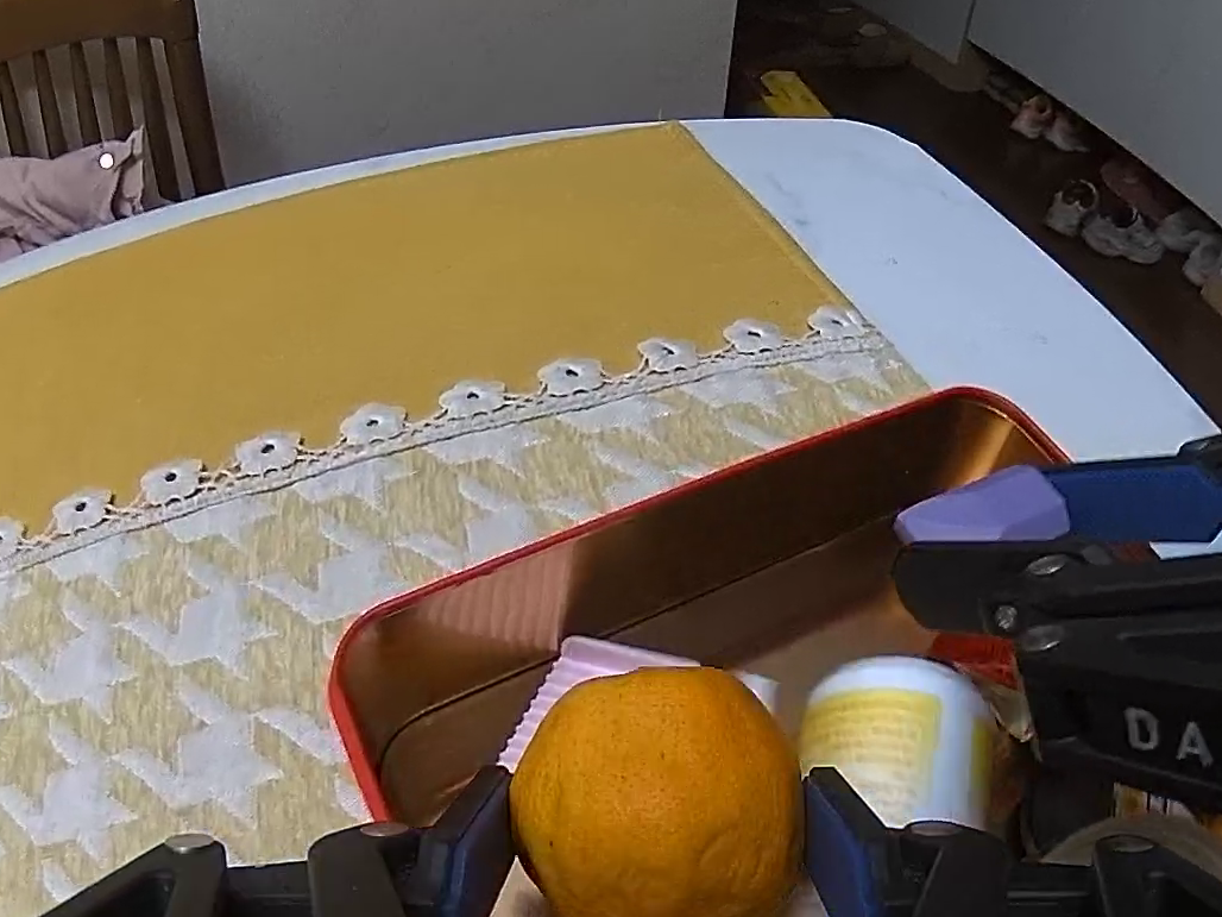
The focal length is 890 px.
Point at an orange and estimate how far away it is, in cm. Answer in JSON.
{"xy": [656, 786], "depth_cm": 13.0}
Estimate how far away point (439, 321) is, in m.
0.32
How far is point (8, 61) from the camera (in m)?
0.65
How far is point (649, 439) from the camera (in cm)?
29.0
